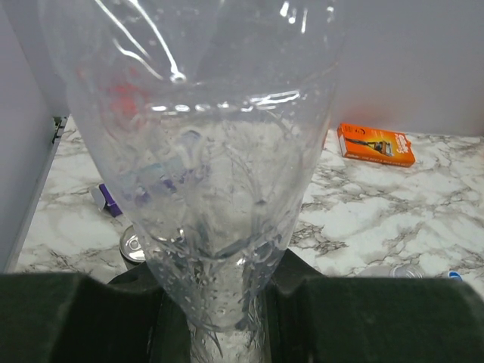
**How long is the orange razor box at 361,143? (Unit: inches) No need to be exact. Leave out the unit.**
7

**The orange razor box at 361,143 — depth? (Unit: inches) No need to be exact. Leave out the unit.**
28

